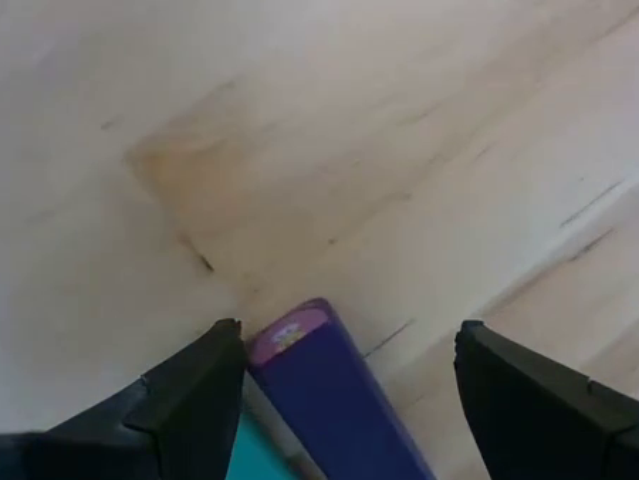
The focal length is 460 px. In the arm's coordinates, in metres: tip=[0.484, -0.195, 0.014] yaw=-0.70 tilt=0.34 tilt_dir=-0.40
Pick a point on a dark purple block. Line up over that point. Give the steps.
Dark purple block: at (310, 369)
Spot straight below the gripper: (345, 333)
Offset right in the picture ≈ -0.009 m
Offset up in the picture ≈ -0.008 m
Picture right, in the arm's axes = (cos(yaw), sin(yaw)) = (cos(-0.70), sin(-0.70)) = (0.765, -0.644)
Picture up, in the arm's axes = (-sin(yaw), cos(yaw)) = (0.644, 0.765)
Move = offset right × picture right + offset up × picture up = -0.009 × (0.765, -0.644) + (-0.008) × (0.644, 0.765) = (-0.012, 0.000) m
New position = tip + move = (0.484, -0.195) + (-0.012, 0.000) = (0.472, -0.195) m
Distance to move = √((-0.012)² + 0.000²) = 0.012 m
Lined up before the move (within 0.02 m)? 0.012 < 0.02, so yes
